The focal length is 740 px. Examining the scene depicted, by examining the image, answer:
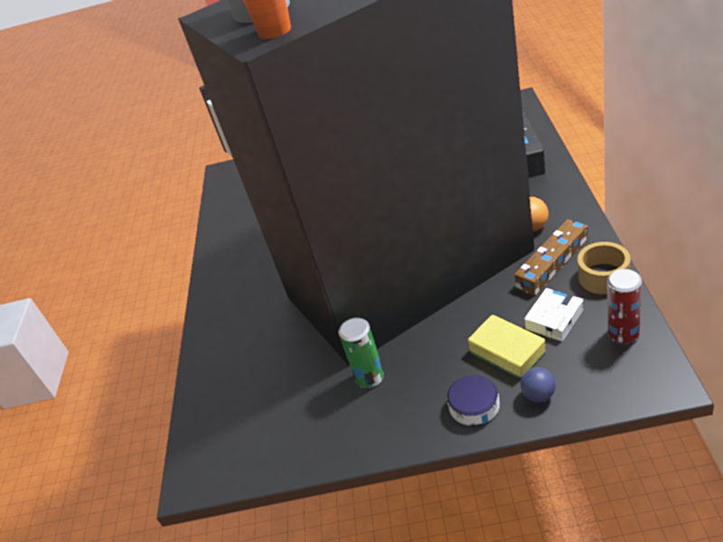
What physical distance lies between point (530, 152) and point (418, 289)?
19.07 inches

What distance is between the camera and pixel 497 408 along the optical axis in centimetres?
123.6

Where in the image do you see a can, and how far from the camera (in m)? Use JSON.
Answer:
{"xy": [624, 306], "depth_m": 1.230}

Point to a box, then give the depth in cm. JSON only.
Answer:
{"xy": [551, 257], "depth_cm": 143.8}

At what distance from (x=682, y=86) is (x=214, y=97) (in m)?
0.936

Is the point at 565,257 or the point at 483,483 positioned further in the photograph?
the point at 483,483

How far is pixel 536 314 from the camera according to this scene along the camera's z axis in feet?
4.429

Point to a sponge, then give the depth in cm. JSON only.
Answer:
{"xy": [507, 346], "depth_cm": 129.8}

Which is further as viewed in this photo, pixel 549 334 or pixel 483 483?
pixel 483 483

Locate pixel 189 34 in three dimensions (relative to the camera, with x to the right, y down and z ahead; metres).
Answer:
(-0.270, -0.370, 1.167)

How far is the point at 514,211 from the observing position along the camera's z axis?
142.9cm

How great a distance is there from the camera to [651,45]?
1.624 meters

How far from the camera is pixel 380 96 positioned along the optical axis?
113.5cm

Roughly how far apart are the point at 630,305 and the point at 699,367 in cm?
68.5

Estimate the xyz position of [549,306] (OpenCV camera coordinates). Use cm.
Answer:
(34.2, 6.5, 135.8)

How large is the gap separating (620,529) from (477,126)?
1055 millimetres

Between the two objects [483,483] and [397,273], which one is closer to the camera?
[397,273]

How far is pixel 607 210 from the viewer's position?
2.273 m

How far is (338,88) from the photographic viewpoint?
1090 mm

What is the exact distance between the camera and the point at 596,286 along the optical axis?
1.384 metres
